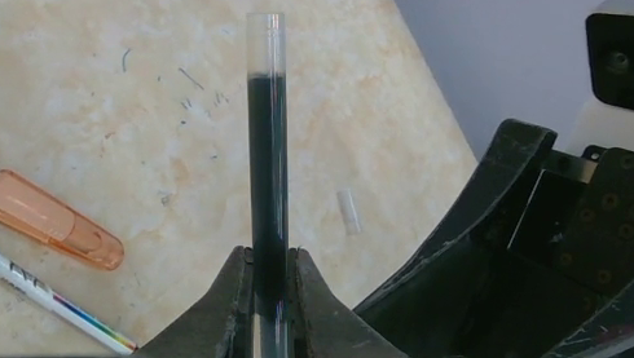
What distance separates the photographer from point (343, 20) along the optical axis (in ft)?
1.977

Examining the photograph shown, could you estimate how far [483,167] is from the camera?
0.751ft

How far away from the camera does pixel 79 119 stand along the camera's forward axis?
338mm

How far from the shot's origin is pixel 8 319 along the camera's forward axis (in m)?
0.274

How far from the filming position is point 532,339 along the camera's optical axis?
0.212 meters

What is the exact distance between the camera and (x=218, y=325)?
0.090 meters

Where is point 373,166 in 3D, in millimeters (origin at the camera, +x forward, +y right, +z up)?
(563, 54, 12)

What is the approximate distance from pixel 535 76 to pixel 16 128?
622 millimetres

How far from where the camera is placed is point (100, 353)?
1.000 feet

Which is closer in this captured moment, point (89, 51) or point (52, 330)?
point (52, 330)

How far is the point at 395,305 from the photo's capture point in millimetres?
196

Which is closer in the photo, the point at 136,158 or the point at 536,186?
the point at 536,186

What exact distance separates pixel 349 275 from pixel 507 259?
0.269m

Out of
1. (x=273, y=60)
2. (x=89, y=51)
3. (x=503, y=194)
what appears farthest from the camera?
(x=89, y=51)

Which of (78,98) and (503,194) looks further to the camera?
(78,98)

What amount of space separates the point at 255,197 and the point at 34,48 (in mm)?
260

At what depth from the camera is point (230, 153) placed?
425 millimetres

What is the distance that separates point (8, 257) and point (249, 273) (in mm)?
220

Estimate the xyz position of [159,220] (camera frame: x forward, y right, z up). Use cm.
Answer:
(36.1, -10.4, -2.7)

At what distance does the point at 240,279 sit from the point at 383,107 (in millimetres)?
511

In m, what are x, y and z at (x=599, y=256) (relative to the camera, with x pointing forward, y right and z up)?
(0.205, 0.099, -0.028)

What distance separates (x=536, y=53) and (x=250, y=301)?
688 mm

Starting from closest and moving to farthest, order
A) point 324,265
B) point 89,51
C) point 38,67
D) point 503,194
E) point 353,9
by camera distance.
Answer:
1. point 503,194
2. point 38,67
3. point 89,51
4. point 324,265
5. point 353,9
